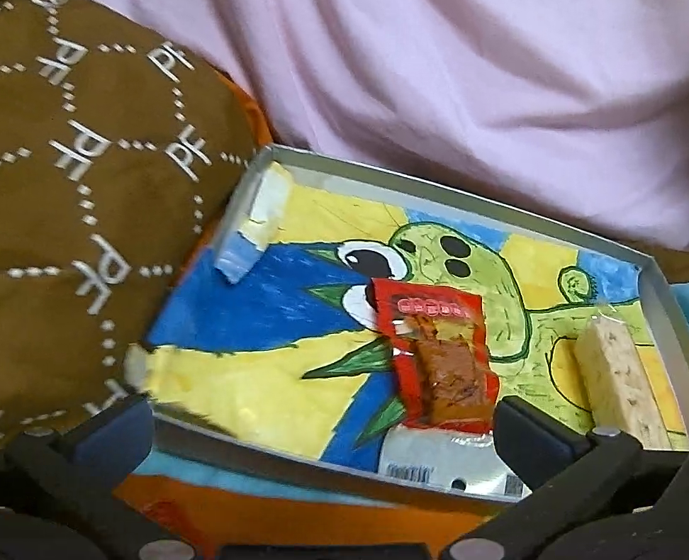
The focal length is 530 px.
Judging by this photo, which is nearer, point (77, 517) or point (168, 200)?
point (77, 517)

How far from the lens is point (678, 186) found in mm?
468

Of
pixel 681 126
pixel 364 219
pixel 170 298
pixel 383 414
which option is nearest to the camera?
pixel 170 298

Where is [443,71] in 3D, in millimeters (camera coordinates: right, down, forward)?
(86, -178, 424)

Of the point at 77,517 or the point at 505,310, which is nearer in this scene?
the point at 77,517

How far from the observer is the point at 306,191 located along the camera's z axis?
1.328ft

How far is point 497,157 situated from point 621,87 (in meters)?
0.15

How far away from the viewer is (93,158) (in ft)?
0.82

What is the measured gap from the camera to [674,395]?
335mm

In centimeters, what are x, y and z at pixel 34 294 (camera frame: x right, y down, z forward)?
(-14.1, 0.7, 21.2)

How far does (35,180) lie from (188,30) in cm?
22.9

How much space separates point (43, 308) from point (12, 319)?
0.054 ft

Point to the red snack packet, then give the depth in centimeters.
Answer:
(441, 357), 29.3 centimeters

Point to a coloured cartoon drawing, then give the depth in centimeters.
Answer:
(245, 295), 31.6 centimeters

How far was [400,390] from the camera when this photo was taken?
0.29 meters

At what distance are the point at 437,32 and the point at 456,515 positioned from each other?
0.38 m

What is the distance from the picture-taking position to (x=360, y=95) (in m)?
0.42

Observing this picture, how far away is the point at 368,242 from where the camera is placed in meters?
0.39

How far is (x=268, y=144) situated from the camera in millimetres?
387
